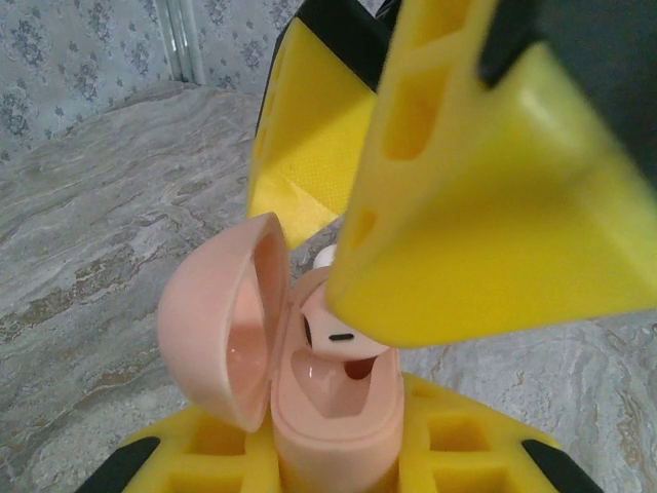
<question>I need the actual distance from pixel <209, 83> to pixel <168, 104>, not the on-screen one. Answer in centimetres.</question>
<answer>17.9</answer>
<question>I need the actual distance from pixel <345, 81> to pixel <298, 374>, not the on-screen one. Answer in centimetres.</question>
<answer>8.8</answer>
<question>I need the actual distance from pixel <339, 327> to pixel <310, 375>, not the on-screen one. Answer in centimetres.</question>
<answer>0.9</answer>
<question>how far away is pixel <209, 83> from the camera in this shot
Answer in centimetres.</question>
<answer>74.5</answer>
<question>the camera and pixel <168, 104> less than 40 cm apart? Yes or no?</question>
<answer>no</answer>
